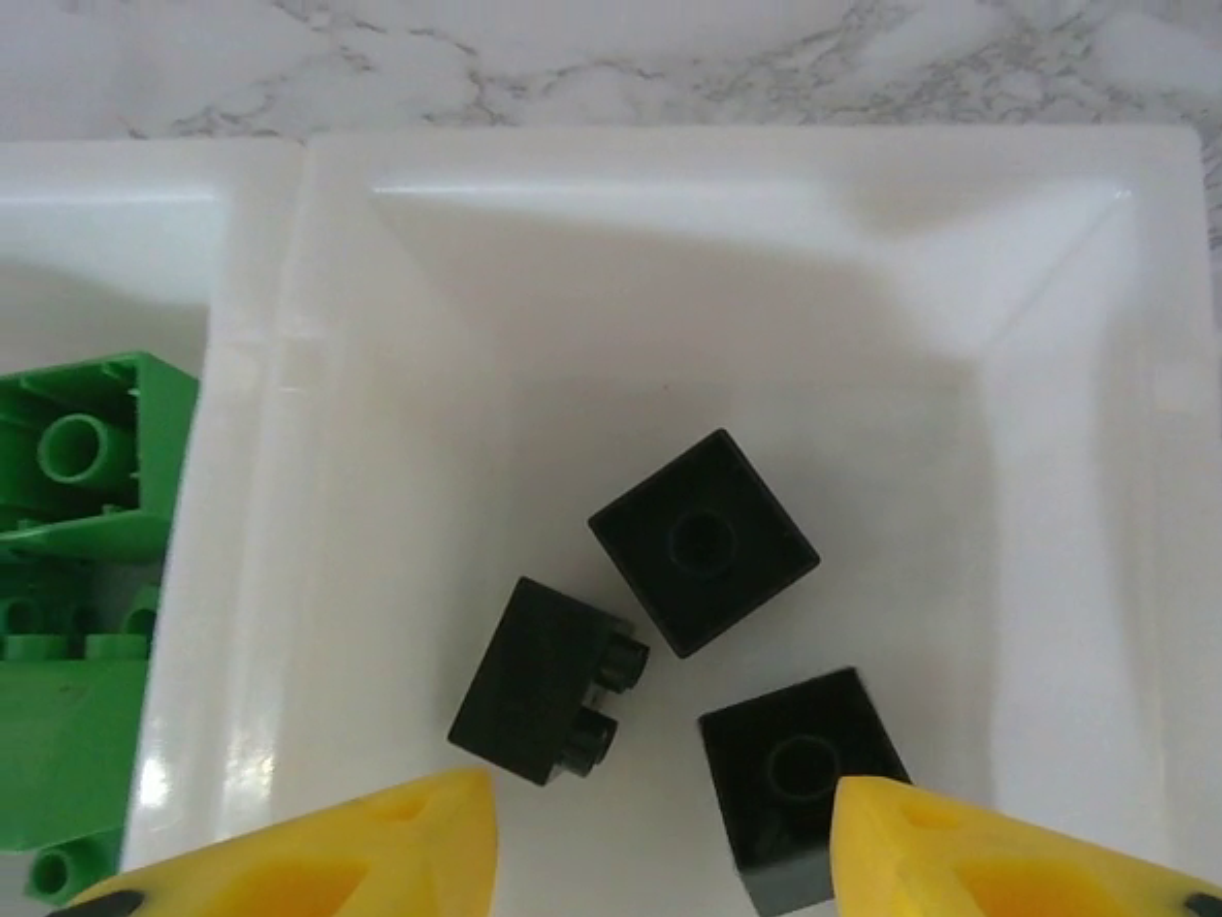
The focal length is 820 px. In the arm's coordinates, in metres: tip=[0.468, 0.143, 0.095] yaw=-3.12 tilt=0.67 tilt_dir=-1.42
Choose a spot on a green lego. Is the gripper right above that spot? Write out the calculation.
Green lego: pixel (93, 432)
Going straight down, the gripper lands at: (697, 774)
Gap right in the image ≈ -0.110 m
Gap up in the image ≈ 0.060 m
Image right, in the arm's axes = (cos(yaw), sin(yaw)) = (cos(-3.12), sin(-3.12)) = (-1.000, -0.022)
Image up, in the arm's axes = (-sin(yaw), cos(yaw)) = (0.022, -1.000)
Move = gap right × image right + gap up × image up = -0.110 × (-1.000, -0.022) + 0.060 × (0.022, -1.000) = (0.111, -0.058) m
Goal = tip + move = (0.468, 0.143) + (0.111, -0.058) = (0.579, 0.085) m
Distance to move = √(0.111² + (-0.058)²) = 0.125 m
Lined up (within 0.02 m)? 0.125 ≥ 0.02, so no
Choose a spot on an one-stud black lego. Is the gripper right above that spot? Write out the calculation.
One-stud black lego: pixel (525, 717)
Going straight down, the gripper lands at: (697, 774)
Gap right in the image ≈ -0.030 m
Gap up in the image ≈ 0.010 m
Image right, in the arm's axes = (cos(yaw), sin(yaw)) = (cos(-3.12), sin(-3.12)) = (-1.000, -0.022)
Image up, in the arm's axes = (-sin(yaw), cos(yaw)) = (0.022, -1.000)
Move = gap right × image right + gap up × image up = -0.030 × (-1.000, -0.022) + 0.010 × (0.022, -1.000) = (0.030, -0.009) m
Goal = tip + move = (0.468, 0.143) + (0.030, -0.009) = (0.498, 0.134) m
Distance to move = √(0.030² + (-0.009)²) = 0.031 m
Lined up (within 0.02 m)? 0.031 ≥ 0.02, so no
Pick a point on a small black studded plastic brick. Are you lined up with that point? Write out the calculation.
Small black studded plastic brick: pixel (781, 748)
Going straight down, the gripper lands at: (697, 774)
Gap right in the image ≈ 0.015 m
Gap up in the image ≈ 0.004 m
Image right, in the arm's axes = (cos(yaw), sin(yaw)) = (cos(-3.12), sin(-3.12)) = (-1.000, -0.022)
Image up, in the arm's axes = (-sin(yaw), cos(yaw)) = (0.022, -1.000)
Move = gap right × image right + gap up × image up = 0.015 × (-1.000, -0.022) + 0.004 × (0.022, -1.000) = (-0.015, -0.004) m
Goal = tip + move = (0.468, 0.143) + (-0.015, -0.004) = (0.453, 0.139) m
Distance to move = √((-0.015)² + (-0.004)²) = 0.016 m
Lined up (within 0.02 m)? 0.016 < 0.02, so yes
